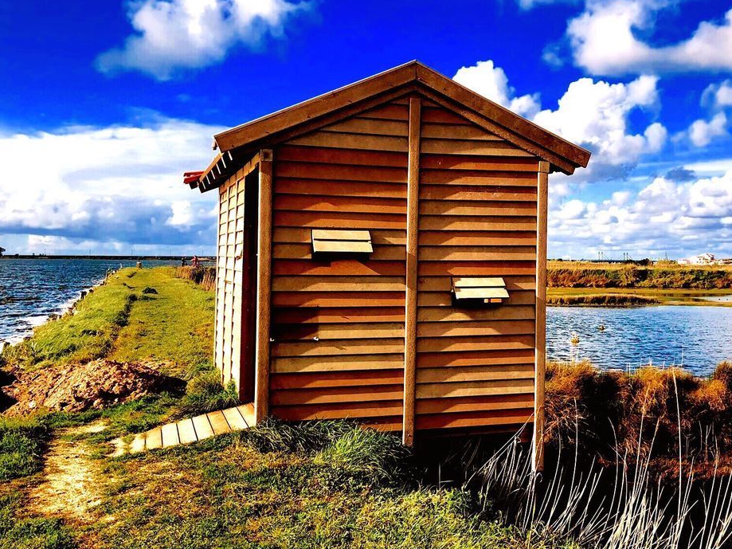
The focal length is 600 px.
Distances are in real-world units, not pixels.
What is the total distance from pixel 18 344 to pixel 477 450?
16.4 metres

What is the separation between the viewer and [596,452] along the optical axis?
1143cm

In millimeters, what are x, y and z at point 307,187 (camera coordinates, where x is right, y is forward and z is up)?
(-716, 7665, 1092)

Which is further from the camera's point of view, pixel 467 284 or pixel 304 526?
pixel 467 284

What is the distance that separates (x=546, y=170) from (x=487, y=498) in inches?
176

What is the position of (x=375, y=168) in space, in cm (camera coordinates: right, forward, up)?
(14, 784, 138)

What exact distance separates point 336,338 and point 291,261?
112cm

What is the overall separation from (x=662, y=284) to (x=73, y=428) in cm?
5322

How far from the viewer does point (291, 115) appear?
749cm

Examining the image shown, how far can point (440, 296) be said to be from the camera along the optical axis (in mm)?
8035

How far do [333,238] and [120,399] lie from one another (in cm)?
468

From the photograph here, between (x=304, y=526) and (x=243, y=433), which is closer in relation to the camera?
(x=304, y=526)

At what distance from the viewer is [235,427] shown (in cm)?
768

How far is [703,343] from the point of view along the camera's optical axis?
72.6ft

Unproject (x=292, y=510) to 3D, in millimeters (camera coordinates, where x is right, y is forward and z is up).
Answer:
(-678, 5730, -2213)

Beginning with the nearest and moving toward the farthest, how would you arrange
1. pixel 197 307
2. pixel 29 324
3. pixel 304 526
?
pixel 304 526 < pixel 197 307 < pixel 29 324

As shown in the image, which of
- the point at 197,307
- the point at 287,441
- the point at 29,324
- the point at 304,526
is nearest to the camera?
the point at 304,526

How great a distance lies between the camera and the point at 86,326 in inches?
784

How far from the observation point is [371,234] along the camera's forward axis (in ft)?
25.6

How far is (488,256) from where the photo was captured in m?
8.17

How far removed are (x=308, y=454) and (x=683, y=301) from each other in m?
37.8

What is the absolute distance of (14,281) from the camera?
256 feet

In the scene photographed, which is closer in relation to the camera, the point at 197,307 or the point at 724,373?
the point at 724,373
